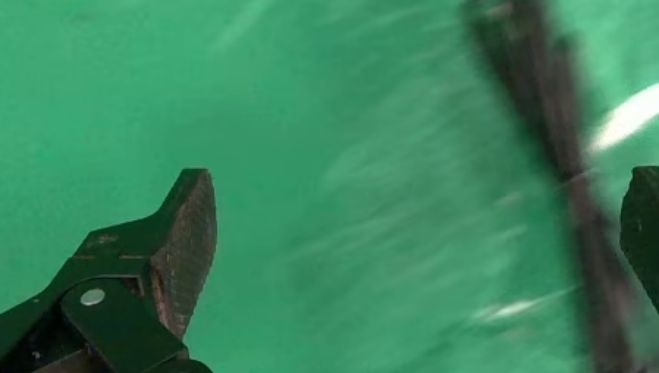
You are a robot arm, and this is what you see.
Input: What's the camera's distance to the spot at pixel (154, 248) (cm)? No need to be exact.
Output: 12
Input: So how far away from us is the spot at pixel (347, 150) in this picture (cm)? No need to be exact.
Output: 20
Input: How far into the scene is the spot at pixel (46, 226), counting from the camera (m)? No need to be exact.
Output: 0.21
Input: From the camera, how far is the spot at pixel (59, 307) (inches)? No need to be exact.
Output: 4
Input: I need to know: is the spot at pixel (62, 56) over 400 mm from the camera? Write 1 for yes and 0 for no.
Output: 0
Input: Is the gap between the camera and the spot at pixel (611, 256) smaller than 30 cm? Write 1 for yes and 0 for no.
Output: 1
